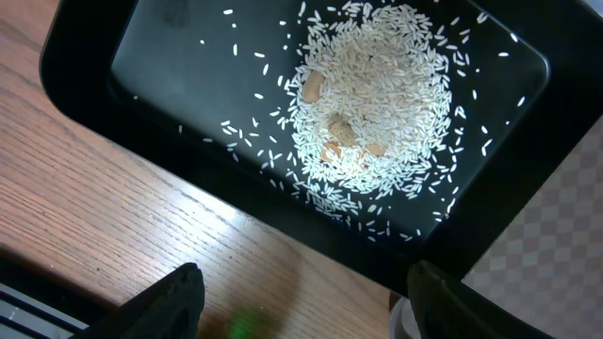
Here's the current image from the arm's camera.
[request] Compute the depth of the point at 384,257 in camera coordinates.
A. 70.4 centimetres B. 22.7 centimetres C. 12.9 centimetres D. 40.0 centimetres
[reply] B
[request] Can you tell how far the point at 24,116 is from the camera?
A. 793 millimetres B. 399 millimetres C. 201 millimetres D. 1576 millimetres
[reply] C
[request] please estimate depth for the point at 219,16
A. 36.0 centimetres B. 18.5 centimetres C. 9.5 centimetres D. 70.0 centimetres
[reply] B
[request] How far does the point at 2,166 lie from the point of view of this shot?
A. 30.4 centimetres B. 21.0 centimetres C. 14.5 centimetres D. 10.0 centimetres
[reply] B
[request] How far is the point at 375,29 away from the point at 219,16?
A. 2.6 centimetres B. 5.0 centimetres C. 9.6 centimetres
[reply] C
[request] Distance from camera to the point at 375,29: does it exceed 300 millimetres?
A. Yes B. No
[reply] B
